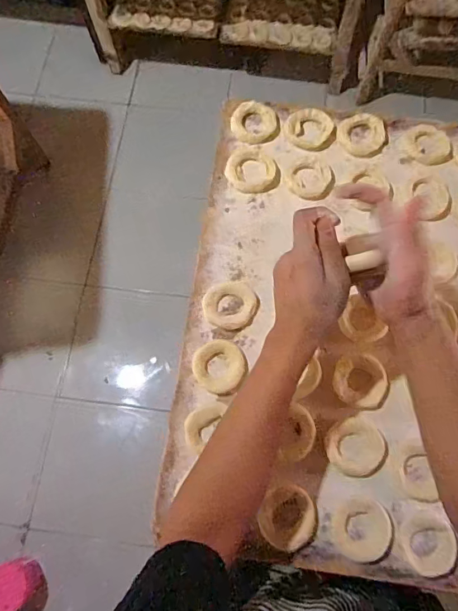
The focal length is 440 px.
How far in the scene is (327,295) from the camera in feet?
1.40

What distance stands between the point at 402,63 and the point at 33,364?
5.481 feet

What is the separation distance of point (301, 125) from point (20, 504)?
4.648 ft

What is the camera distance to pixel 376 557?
0.49 m

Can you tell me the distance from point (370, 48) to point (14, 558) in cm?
205.6

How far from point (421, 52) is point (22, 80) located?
5.238 feet

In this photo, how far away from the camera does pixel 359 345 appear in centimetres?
54.8

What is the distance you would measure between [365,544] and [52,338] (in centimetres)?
131.6

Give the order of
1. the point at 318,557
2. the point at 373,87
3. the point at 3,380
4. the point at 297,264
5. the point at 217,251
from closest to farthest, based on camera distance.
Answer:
the point at 297,264, the point at 318,557, the point at 217,251, the point at 3,380, the point at 373,87

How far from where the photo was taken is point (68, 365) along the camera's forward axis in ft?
5.11

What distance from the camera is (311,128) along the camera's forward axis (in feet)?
2.13

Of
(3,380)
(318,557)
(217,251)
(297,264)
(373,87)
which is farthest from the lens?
(373,87)

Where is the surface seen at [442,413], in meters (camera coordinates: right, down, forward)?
(0.207, 0.105, 0.430)

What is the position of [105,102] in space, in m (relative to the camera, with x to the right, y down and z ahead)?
(-0.527, -0.868, 1.891)

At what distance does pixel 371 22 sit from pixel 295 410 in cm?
151.6

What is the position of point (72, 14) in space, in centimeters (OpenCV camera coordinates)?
(-64.8, -121.0, 183.7)

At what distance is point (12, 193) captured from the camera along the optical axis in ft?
5.20

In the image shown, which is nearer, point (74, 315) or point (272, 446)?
point (272, 446)

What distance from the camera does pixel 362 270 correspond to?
0.45m

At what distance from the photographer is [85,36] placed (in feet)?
6.14

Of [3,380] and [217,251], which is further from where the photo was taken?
[3,380]

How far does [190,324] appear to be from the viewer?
56.8 centimetres
